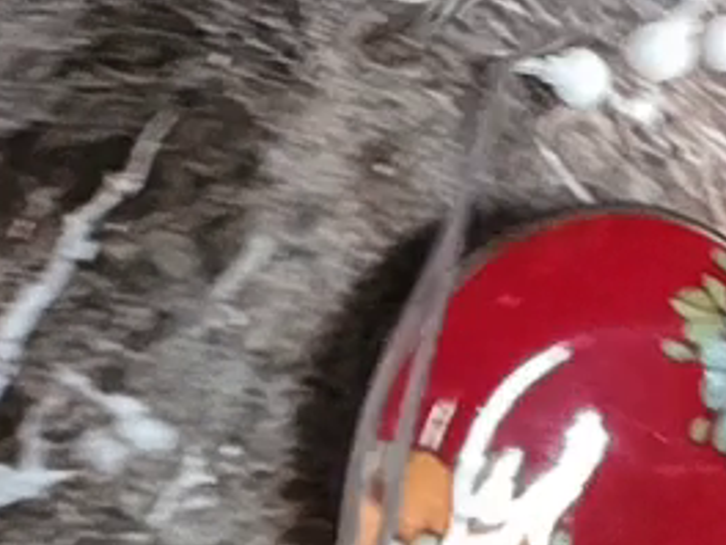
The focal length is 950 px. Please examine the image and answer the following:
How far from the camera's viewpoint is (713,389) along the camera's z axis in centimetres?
23.7

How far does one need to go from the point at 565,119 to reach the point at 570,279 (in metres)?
0.050

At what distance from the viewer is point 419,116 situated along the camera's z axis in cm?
22.9

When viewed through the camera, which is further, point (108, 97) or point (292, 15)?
point (292, 15)

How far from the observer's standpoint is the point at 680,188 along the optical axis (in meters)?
0.257

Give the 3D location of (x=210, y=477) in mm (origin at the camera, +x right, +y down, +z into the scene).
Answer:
(-32, 43, 192)

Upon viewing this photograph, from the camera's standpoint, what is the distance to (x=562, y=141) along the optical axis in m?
0.244

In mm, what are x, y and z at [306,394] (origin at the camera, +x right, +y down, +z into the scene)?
(-12, 27, 204)

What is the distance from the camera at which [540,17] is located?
250 millimetres

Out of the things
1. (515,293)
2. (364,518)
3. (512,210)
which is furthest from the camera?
(512,210)

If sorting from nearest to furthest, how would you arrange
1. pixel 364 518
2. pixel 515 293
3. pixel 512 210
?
pixel 364 518 < pixel 515 293 < pixel 512 210

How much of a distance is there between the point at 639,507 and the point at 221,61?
0.147 meters

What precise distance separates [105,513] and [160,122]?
8.5 cm

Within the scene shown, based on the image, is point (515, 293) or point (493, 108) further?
point (493, 108)

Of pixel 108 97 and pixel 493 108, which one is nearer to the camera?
pixel 108 97

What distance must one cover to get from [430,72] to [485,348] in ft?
0.235

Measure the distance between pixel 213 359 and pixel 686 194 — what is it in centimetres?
14.3

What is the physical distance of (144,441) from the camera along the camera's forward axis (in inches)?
7.42

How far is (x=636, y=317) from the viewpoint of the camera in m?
0.231

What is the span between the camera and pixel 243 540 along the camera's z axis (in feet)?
0.629

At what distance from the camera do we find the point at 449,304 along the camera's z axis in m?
0.198

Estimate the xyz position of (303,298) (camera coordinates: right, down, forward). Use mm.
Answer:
(-13, 6, 208)
